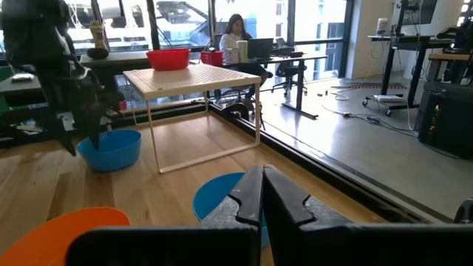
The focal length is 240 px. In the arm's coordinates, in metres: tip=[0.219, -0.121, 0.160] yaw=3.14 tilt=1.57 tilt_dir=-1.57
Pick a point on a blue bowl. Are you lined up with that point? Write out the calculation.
Blue bowl: at (115, 155)
Where the gripper would land if lowered straight down: below the picture
Offset right in the picture ≈ -0.245 m
Offset up in the picture ≈ 0.306 m
Picture right, in the arm's axes = (cos(yaw), sin(yaw)) = (cos(3.14), sin(3.14)) = (-1.000, 0.002)
Picture up, in the arm's axes = (-sin(yaw), cos(yaw)) = (-0.002, -1.000)
Move = offset right × picture right + offset up × picture up = -0.245 × (-1.000, 0.002) + 0.306 × (-0.002, -1.000) = (0.244, -0.306) m
Target = tip + move = (0.219, -0.121) + (0.244, -0.306) = (0.463, -0.427) m
Distance to move = √(0.244² + (-0.306)²) = 0.391 m
Lined up (within 0.02 m)? 0.391 ≥ 0.02, so no
